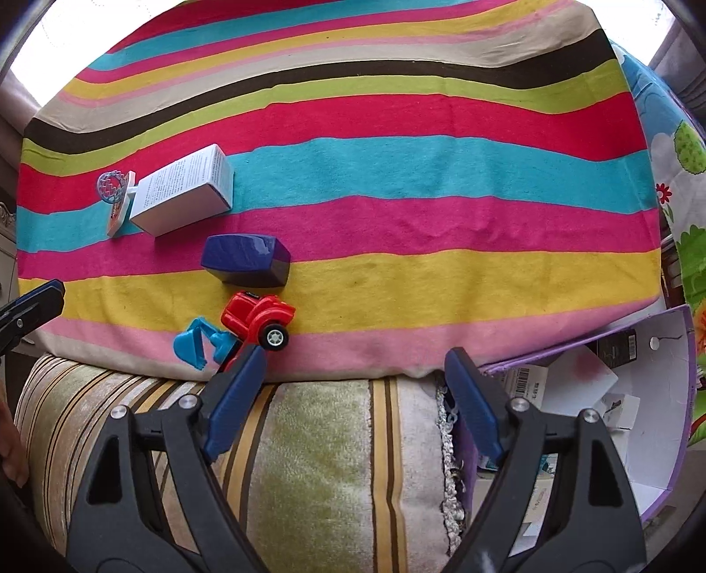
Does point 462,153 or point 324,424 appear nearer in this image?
point 324,424

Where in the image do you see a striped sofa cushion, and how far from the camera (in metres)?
[317, 463], 0.097 metres

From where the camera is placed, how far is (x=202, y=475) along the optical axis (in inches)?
1.64

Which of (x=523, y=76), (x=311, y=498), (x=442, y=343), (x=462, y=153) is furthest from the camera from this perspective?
(x=523, y=76)

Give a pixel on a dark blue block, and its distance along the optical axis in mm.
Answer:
(246,259), 141 mm

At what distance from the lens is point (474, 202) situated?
174mm

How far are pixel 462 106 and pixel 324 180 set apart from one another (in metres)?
0.161

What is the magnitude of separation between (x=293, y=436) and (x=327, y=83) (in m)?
0.307

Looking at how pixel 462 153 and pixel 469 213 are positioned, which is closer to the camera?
pixel 469 213

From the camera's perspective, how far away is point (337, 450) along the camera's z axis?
0.103 metres

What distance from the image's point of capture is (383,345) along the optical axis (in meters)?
0.147

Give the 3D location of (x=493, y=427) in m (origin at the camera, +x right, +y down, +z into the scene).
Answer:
(0.040, 0.046, 0.064)

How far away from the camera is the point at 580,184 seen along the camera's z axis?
179 millimetres

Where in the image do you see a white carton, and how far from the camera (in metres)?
(184,196), 0.156 metres

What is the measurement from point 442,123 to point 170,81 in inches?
16.98

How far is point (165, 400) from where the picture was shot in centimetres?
12.8

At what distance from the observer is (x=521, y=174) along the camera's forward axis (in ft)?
0.601

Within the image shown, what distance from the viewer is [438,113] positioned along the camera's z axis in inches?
8.24

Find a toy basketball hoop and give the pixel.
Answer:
(115, 197)

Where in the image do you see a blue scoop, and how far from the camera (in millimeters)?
(190,347), 133 millimeters

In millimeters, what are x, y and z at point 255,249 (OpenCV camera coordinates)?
(-57, -13, 143)

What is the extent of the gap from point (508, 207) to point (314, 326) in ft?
0.517
